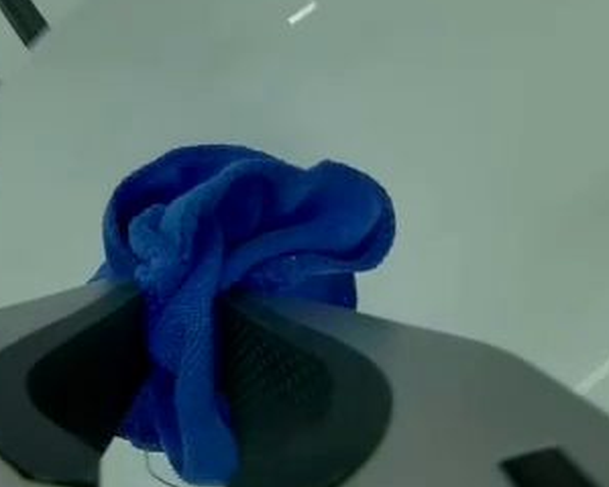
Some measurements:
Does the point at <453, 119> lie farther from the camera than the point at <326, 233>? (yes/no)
yes
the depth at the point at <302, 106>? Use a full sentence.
Measured from the camera, the point at <302, 106> is 16.7 centimetres away.
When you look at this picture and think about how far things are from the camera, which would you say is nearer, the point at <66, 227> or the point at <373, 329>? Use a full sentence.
Of the point at <66, 227> and the point at <373, 329>, the one in front from the camera's view is the point at <373, 329>.
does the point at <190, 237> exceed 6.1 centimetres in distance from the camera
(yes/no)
yes
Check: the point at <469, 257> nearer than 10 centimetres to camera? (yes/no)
no
